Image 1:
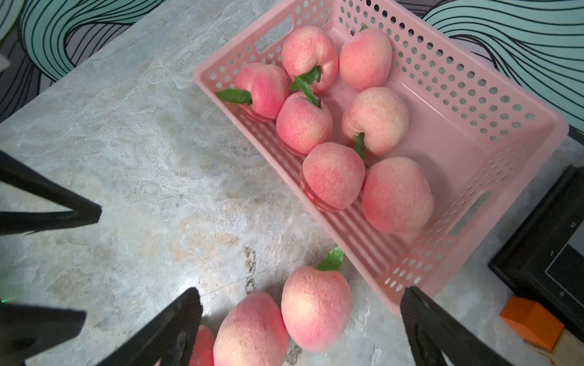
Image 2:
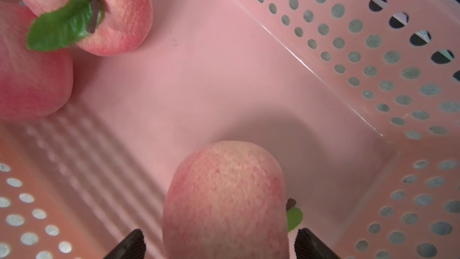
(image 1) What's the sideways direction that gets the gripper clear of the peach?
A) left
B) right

A) left

